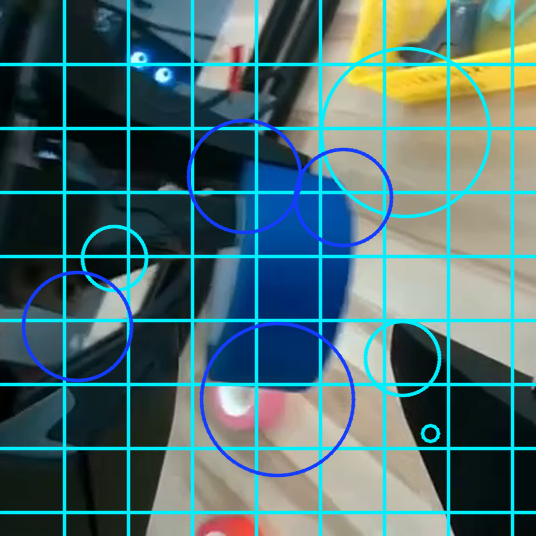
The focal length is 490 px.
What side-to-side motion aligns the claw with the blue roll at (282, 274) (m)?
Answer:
0.004 to the left
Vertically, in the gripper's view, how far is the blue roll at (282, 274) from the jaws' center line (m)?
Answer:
0.018 up
